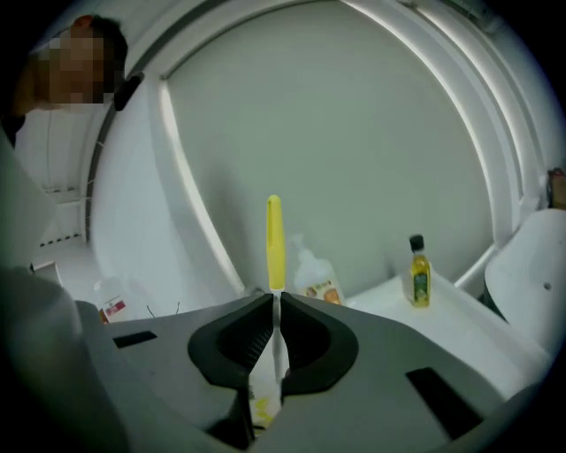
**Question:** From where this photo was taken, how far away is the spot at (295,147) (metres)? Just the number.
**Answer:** 0.471

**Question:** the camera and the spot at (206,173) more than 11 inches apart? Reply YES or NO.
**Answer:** YES.

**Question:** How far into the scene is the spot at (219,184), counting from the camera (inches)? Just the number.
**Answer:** 21.8

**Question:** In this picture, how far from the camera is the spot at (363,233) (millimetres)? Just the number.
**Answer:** 469

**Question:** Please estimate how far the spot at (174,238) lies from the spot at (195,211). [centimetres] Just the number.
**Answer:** 17.0

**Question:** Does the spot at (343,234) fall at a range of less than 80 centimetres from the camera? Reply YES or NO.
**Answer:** YES.

